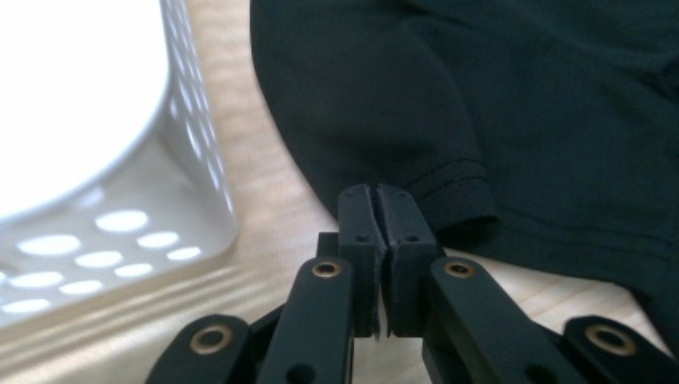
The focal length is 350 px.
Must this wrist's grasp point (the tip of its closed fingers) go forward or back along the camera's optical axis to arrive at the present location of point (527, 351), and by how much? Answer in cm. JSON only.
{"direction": "back", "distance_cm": 6.3}

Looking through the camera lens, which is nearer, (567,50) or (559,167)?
(559,167)

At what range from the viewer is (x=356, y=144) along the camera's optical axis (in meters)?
0.12

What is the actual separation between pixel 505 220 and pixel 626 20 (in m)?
0.13

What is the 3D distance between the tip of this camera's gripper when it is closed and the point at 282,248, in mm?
31

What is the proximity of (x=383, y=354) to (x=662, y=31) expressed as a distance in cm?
19.2

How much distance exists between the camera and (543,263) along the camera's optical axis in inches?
4.07

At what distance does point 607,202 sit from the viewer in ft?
0.37

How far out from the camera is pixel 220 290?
0.11 m

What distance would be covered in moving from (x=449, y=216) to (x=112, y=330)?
10.6 cm

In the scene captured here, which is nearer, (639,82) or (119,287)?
(119,287)

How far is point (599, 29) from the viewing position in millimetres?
162

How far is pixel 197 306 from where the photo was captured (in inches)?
4.22

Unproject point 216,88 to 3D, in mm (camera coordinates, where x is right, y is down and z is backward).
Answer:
(-50, -42, -141)

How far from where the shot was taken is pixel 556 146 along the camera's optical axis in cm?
12.9

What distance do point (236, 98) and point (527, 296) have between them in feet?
0.40

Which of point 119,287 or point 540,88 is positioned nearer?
point 119,287

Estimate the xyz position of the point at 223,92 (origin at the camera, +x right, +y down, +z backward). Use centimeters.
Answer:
(-4.7, -4.1, -14.0)

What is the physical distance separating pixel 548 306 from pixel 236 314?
9.3 centimetres

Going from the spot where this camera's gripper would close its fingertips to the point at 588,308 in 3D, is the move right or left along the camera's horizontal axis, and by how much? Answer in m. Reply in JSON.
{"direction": "right", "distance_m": 0.063}

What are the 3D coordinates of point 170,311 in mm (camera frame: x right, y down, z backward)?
(-52, 37, -106)

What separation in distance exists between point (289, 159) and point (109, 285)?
66 mm

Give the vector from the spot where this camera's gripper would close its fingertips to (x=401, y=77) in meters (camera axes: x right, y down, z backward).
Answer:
(0.014, -0.052, -0.022)

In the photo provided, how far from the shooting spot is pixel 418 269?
74mm

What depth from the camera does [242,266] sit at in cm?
11.4
